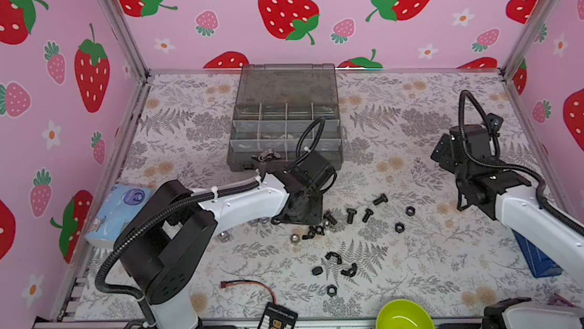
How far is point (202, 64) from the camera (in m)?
1.26
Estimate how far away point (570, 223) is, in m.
0.51
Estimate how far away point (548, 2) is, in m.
1.05
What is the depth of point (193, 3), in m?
1.08
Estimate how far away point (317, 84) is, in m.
1.20
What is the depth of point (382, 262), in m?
0.86
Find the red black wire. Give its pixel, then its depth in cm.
(223, 284), 83.3 cm
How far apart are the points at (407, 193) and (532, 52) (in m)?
0.61
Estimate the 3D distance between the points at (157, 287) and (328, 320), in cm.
47.0
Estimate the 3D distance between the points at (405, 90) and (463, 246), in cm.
49.0
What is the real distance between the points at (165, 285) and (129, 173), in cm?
62.6
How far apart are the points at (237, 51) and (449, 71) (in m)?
0.68
